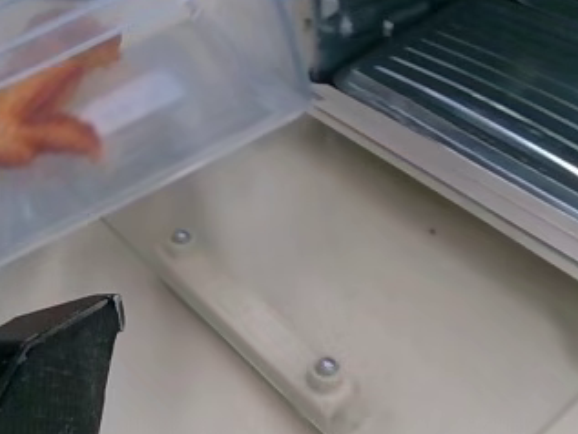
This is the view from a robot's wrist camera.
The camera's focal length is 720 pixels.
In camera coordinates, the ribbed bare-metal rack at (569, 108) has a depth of 37.5 centimeters.
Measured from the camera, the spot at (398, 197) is 39.5 centimeters away.
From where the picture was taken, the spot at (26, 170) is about 29.0 centimeters away.
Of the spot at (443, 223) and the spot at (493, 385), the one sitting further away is the spot at (443, 223).
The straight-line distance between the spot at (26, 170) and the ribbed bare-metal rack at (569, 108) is 26.8 centimeters.
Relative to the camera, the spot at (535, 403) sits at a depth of 28.0 centimeters.
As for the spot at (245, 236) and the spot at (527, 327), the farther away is the spot at (245, 236).
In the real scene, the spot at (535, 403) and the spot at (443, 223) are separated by 12.0 centimeters, point to point.
